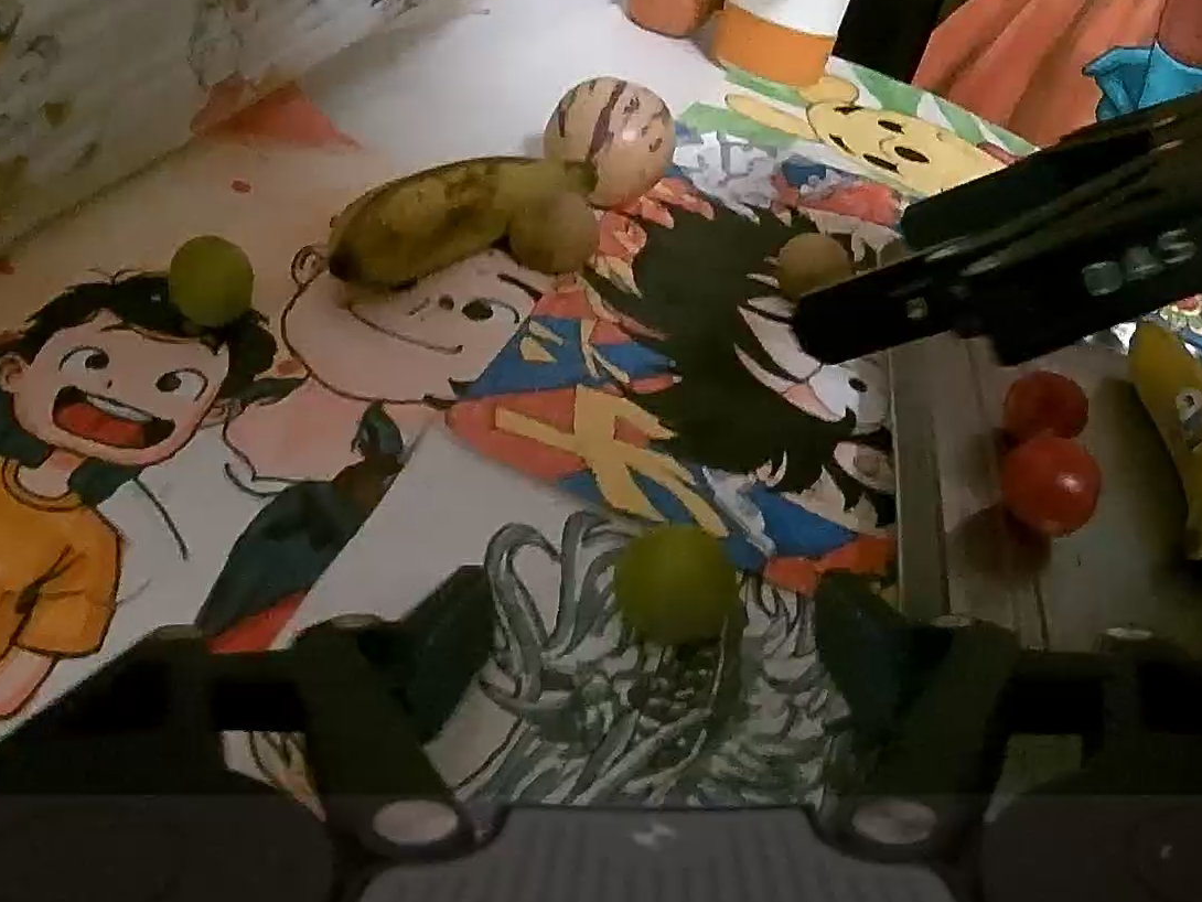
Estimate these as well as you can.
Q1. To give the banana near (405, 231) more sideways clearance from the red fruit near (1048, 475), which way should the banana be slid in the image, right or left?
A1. Left

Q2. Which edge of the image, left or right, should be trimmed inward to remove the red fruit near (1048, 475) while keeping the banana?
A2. Right

